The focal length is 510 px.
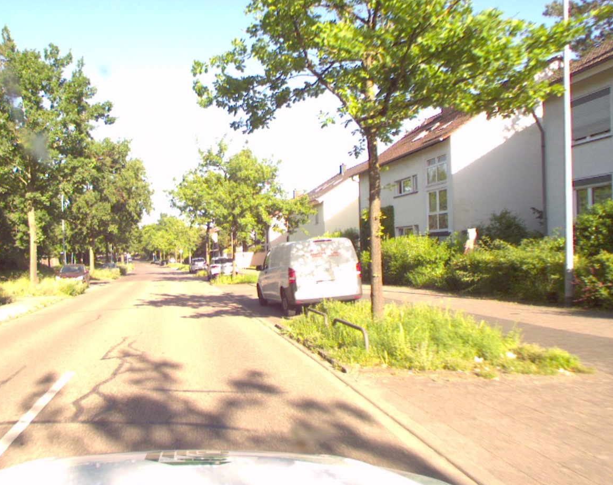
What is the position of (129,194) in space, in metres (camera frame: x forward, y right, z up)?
(41.44, -15.23, 4.04)

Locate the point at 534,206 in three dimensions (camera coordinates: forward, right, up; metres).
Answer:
(27.80, 10.22, 1.65)

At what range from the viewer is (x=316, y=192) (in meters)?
52.6

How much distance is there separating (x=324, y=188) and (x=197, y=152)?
79.0 ft

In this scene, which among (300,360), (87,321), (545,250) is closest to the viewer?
(300,360)

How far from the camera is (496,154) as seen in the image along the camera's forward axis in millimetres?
28521

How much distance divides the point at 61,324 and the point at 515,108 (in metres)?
10.5

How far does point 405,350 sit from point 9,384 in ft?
17.0

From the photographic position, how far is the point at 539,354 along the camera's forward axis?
7199mm

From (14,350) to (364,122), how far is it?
7.36 metres

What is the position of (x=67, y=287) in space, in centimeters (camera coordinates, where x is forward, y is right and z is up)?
(2182, -1111, -203)

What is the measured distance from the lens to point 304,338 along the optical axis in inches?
364

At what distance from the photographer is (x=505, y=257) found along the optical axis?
15493 mm

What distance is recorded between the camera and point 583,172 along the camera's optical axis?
2047 centimetres

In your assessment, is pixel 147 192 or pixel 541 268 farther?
pixel 147 192

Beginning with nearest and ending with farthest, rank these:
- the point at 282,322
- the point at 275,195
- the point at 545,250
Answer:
the point at 282,322 < the point at 545,250 < the point at 275,195

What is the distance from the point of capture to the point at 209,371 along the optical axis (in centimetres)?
683

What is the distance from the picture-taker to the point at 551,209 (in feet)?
71.9

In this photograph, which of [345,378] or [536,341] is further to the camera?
[536,341]

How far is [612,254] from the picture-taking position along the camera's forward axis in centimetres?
1243

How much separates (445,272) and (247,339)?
10.9 metres

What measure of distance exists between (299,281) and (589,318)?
5.62m

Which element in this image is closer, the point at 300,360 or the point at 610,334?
the point at 300,360
